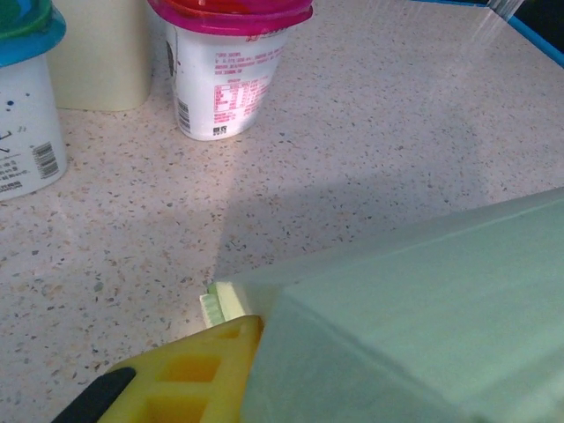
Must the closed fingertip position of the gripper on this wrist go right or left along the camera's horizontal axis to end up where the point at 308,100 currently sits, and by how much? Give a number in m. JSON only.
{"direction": "right", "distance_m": 0.023}

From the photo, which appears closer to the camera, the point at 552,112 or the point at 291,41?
the point at 291,41

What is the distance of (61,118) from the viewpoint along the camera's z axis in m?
0.234

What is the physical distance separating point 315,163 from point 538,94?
0.367m

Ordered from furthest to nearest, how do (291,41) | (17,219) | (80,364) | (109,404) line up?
(291,41), (17,219), (80,364), (109,404)

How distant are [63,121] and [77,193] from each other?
0.064 meters

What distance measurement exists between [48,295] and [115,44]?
148 millimetres

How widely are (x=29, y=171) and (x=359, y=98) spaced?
10.85 inches

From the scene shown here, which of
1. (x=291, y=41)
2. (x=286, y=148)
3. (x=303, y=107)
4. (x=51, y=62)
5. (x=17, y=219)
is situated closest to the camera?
(x=17, y=219)

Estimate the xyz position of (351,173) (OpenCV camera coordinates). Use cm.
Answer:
(5.5, -3.0, 27.1)

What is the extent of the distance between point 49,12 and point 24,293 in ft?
0.424

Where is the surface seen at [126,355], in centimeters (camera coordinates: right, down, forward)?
(-7.4, 6.9, 16.2)

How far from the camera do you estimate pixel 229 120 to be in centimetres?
24.0

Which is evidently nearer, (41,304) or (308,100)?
(41,304)

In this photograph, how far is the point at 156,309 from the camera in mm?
178

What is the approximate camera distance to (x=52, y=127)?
177mm

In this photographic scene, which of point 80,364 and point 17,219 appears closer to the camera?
point 80,364

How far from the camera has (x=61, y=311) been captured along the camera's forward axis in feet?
0.547

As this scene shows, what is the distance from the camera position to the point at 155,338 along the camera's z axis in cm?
17.0

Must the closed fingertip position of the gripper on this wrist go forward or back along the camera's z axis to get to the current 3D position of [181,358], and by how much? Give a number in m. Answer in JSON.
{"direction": "back", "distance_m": 0.023}

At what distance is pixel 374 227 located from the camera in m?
0.245

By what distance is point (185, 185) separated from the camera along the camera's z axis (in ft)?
0.744

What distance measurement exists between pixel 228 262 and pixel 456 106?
0.312 metres

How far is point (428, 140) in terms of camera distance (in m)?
0.321

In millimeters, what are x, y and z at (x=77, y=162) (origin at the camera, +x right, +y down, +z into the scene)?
(-130, -31, 216)

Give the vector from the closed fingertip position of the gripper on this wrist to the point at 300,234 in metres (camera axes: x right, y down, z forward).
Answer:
(0.011, -0.019, 0.133)

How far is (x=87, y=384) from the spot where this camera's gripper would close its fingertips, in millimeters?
115
